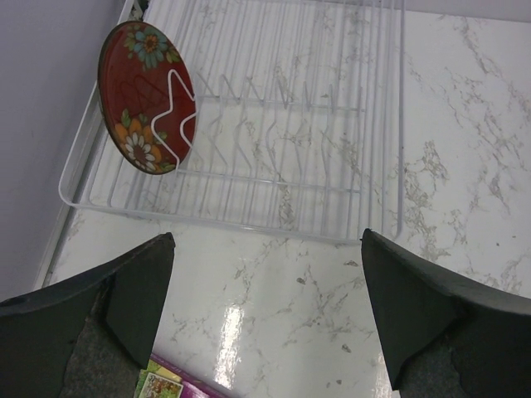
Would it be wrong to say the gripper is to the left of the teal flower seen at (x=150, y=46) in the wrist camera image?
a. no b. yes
b
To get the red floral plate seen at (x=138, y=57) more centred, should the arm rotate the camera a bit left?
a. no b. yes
b
